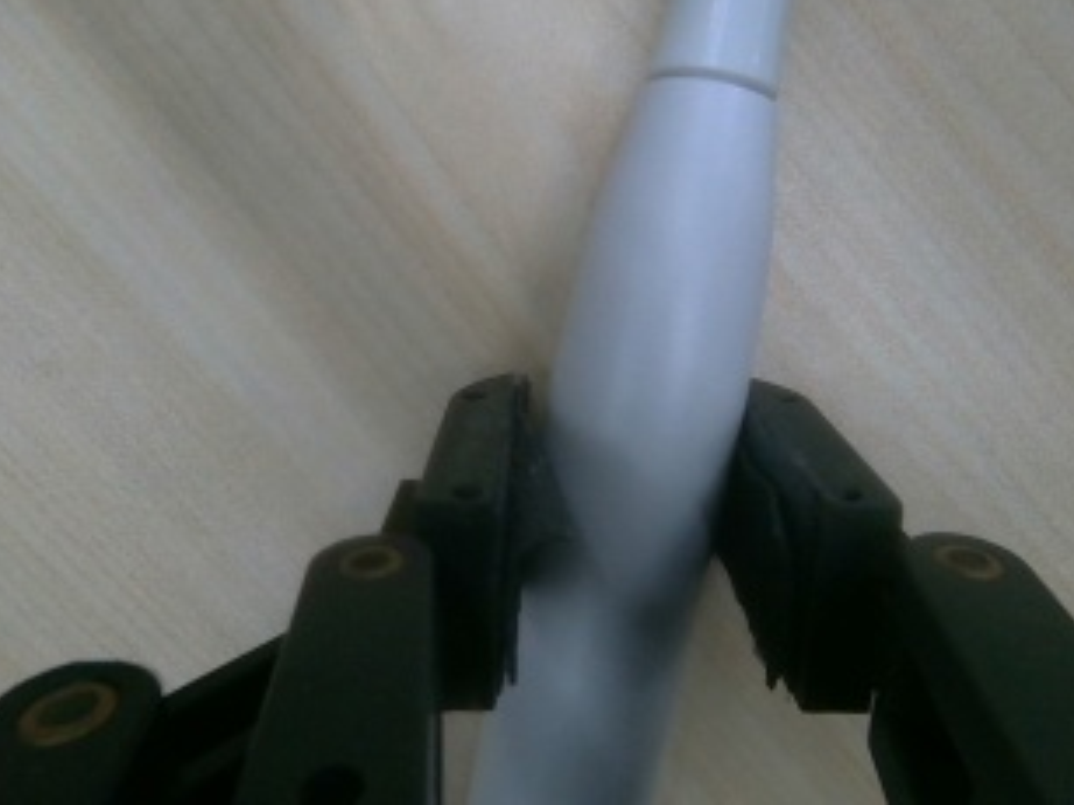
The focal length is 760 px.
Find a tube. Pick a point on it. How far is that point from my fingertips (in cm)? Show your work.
Where the fingertips would meet: at (611, 429), depth ~ 11.2 cm
Tube: at (652, 365), depth ~ 8.2 cm
Ahead = object depth - fingertip depth = 8.2 - 11.2 = -3.0 cm
Right of the fingertips ~ 0.2 cm
Down from the fingertips ~ -0.9 cm
Distance = sqrt(ahead**2 + right**2 + down**2) = sqrt((-3.0)**2 + 0.2**2 + (-0.9)**2) = 3.1 cm
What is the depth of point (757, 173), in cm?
8.3
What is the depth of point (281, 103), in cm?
10.8
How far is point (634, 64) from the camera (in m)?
0.107
